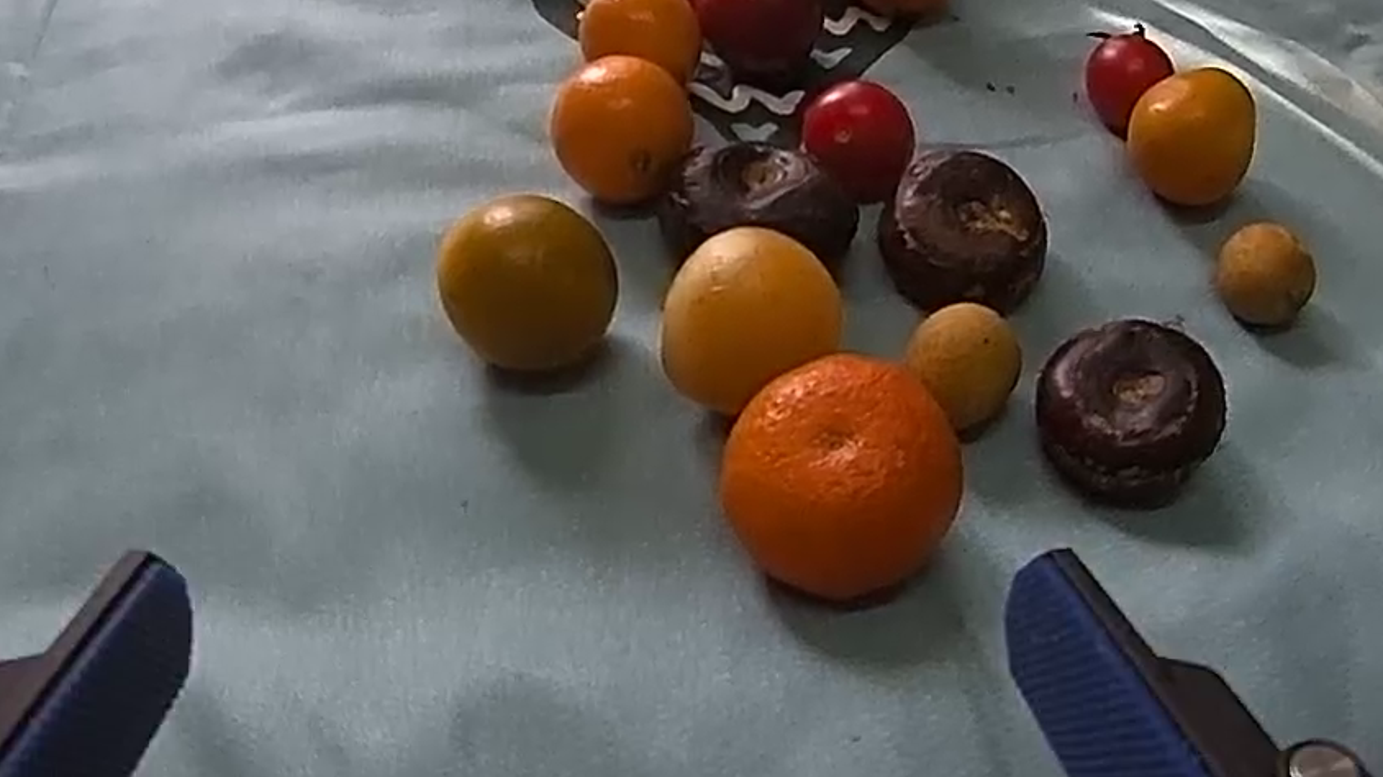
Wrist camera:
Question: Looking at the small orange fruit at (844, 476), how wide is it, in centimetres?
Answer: around 4.3 cm

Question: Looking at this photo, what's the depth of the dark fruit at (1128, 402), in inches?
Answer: around 7.4 in

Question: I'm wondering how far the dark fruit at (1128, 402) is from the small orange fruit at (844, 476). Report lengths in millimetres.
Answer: around 72 mm

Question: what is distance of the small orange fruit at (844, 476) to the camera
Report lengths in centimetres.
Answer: around 16.7 cm

